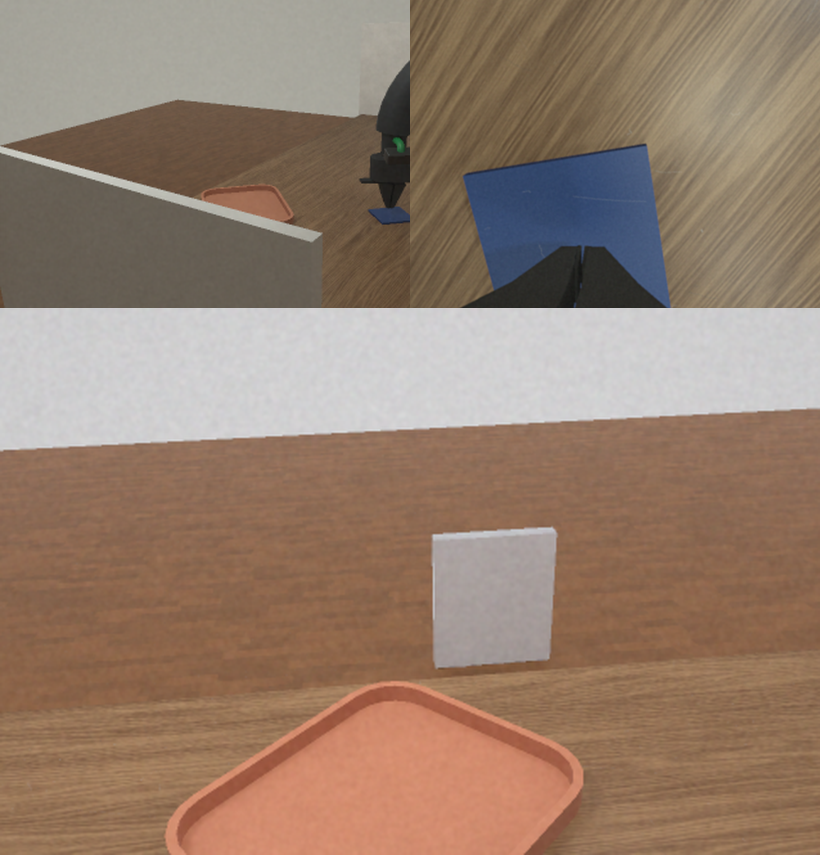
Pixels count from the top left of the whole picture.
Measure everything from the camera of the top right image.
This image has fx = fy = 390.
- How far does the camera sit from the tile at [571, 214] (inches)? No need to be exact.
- Roughly 6 inches from the viewpoint.
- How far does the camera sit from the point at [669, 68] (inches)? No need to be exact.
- Roughly 6 inches from the viewpoint.
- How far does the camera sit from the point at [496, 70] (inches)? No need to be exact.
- Roughly 6 inches from the viewpoint.
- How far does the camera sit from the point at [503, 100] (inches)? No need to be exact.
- Roughly 6 inches from the viewpoint.
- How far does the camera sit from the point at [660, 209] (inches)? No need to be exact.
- Roughly 6 inches from the viewpoint.
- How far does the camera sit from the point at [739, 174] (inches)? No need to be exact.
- Roughly 6 inches from the viewpoint.
